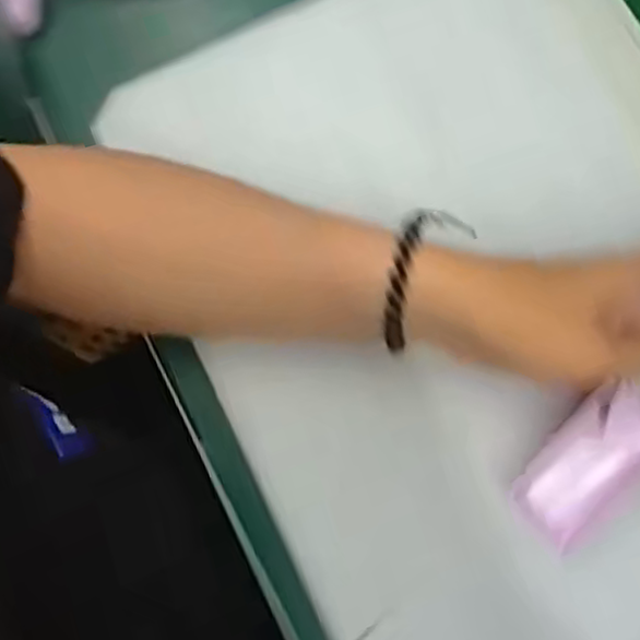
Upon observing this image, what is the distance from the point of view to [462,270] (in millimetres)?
328

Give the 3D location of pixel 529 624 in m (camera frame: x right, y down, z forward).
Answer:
(0.102, 0.146, 0.363)

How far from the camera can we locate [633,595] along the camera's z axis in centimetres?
35.3

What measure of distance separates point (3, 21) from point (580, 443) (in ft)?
1.307

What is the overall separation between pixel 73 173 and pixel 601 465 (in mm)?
282

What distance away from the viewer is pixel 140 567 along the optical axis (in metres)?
0.415

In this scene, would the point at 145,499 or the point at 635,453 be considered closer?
the point at 635,453

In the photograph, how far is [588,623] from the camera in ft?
1.160

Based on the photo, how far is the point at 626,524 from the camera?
36.5cm

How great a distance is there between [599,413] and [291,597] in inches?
6.99

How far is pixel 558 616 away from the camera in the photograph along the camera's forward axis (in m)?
0.360

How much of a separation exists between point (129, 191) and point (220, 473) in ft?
0.497

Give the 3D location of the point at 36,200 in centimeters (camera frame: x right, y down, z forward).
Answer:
(-12.2, -5.3, 34.1)

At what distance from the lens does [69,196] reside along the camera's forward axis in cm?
34.2

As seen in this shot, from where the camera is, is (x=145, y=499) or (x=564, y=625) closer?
(x=564, y=625)

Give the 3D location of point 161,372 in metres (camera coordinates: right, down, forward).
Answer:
(-0.079, 0.026, 0.397)

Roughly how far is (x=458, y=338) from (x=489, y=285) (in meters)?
0.029

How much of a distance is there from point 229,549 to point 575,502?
0.184m

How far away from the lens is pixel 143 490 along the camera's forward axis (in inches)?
16.61

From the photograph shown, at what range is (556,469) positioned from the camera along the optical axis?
360 millimetres
